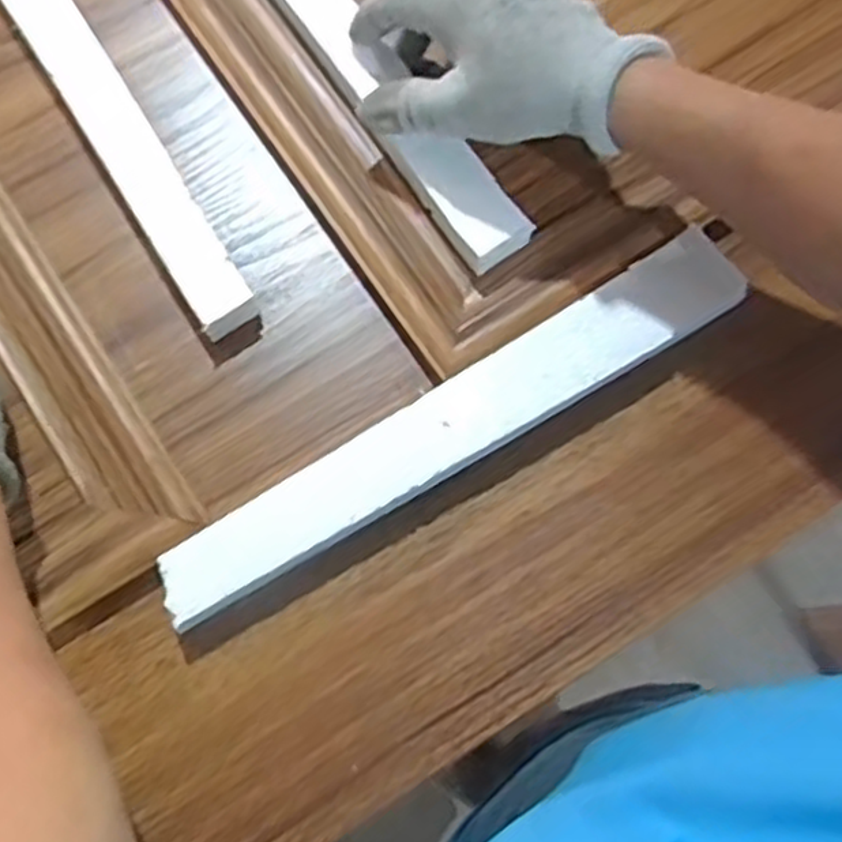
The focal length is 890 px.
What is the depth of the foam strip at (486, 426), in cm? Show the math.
Edges: (165, 609), (725, 257)
Actual size: about 32.5 cm
Size in pixels = sqrt((725 - 165)^2 + (609 - 257)^2) = 661 px
Distance = focal length * actual size / size in pixels = 890 * 32.5 / 661 = 43.8 cm
